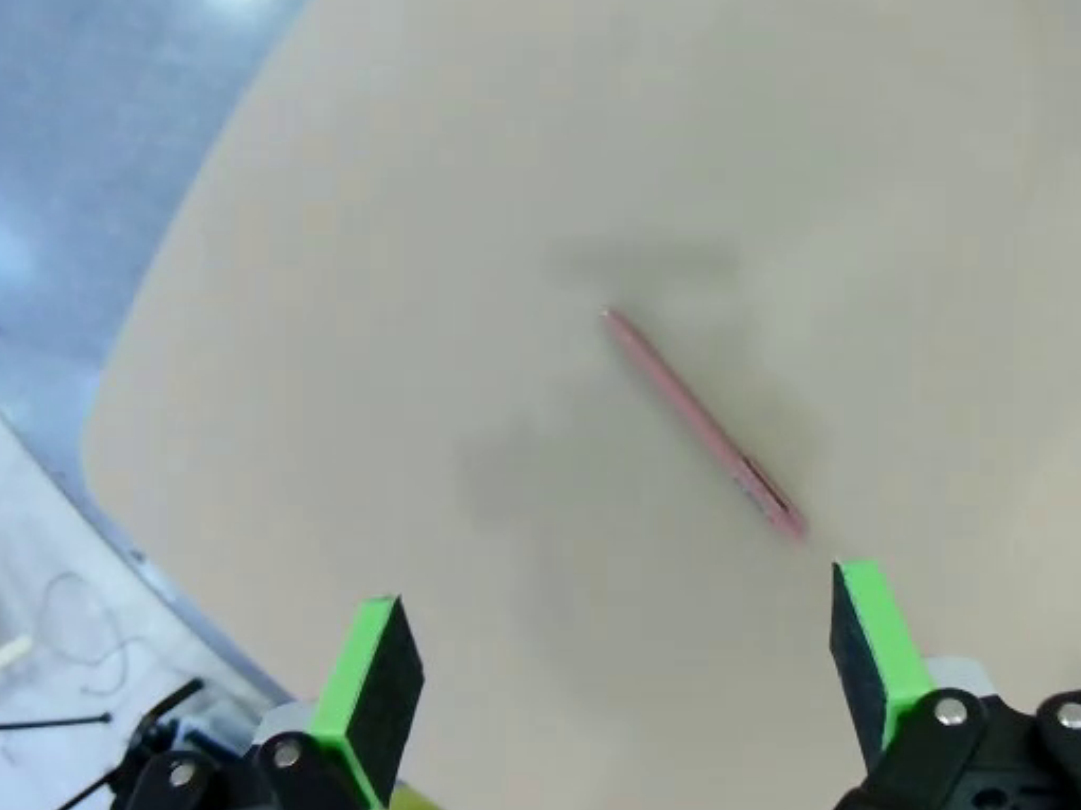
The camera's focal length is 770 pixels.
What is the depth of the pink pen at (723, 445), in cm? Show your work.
Physical span ≈ 14.3 cm
Edges: (607, 311), (801, 535)
Span in the image = √((801 − 607)² + (535 − 311)²) = 296 px
Distance = focal length × physical span ÷ span in the image = 770 × 14.3 ÷ 296 = 37.2 cm
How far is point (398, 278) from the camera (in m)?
0.379
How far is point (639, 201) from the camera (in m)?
0.359
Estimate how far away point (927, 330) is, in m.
0.347
